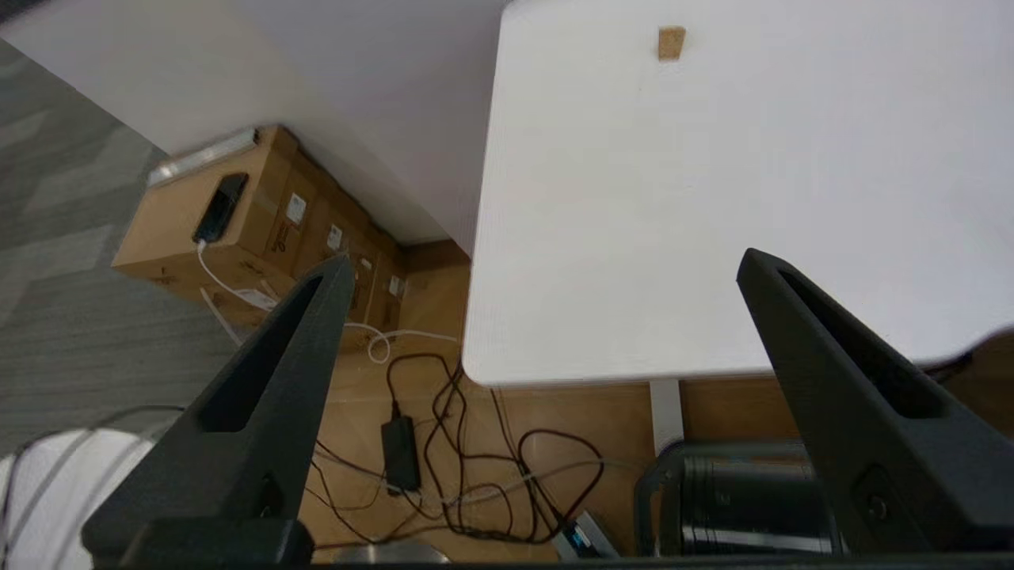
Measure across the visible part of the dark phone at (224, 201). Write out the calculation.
Actual size ≈ 16.4 cm
Edge pixels: (204, 242), (238, 174)
Size in pixels = √((238 − 204)² + (242 − 174)²) = 76 px
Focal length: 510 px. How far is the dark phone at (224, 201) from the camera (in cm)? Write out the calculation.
Distance = focal length × actual size ÷ size in pixels = 510 × 16.4 ÷ 76 = 110.1 cm
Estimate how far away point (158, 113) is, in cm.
112.7
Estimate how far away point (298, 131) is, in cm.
115.1
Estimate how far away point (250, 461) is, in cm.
7.0
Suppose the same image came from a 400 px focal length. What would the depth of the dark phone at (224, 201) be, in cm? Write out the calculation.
Distance = focal length × actual size ÷ size in pixels = 400 × 16.4 ÷ 76 = 86.3 cm
